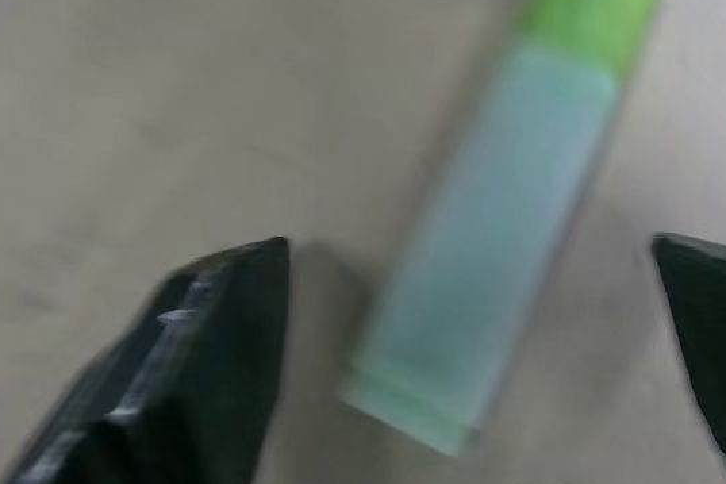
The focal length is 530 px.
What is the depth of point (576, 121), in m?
0.11
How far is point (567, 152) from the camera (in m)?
0.11
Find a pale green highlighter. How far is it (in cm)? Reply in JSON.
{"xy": [431, 356], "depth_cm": 9.4}
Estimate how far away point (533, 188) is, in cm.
10.4
